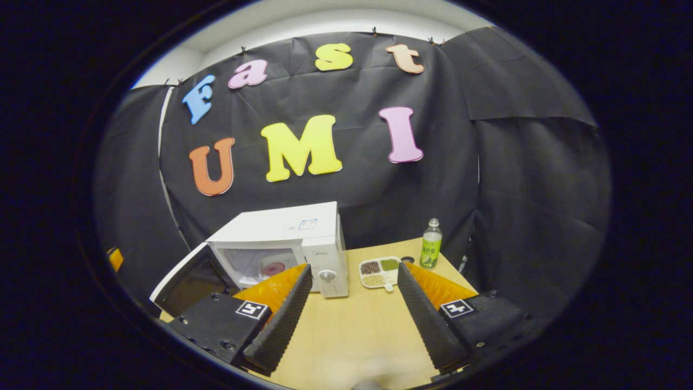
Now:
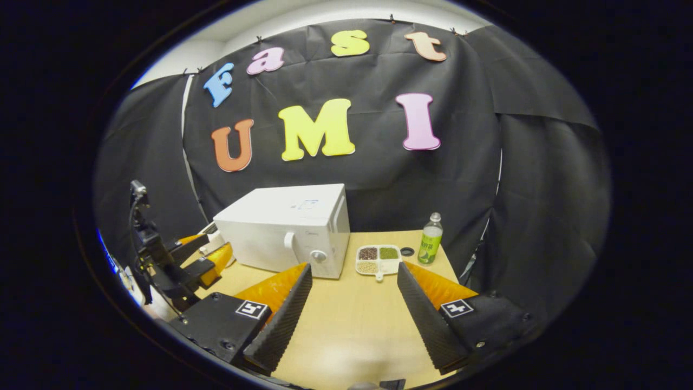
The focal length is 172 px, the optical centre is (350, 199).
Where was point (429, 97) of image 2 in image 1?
[410, 110]
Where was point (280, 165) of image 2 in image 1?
[265, 187]
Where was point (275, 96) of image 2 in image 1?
[257, 113]
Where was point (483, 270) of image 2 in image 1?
[477, 269]
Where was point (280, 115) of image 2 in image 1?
[263, 133]
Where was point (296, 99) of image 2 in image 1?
[280, 116]
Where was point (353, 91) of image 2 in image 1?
[337, 106]
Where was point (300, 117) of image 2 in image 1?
[284, 135]
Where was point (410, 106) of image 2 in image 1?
[392, 120]
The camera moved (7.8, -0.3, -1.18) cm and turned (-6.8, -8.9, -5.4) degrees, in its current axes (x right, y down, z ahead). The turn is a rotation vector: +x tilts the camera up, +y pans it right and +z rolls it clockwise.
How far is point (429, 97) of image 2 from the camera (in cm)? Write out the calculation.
Same point in image 1: (410, 110)
Lens distortion: too large to triangulate
Depth by eye ~ 59.0 cm
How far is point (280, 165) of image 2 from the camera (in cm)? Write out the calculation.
Same point in image 1: (265, 187)
Lens distortion: too large to triangulate
Depth by eye ~ 80.4 cm
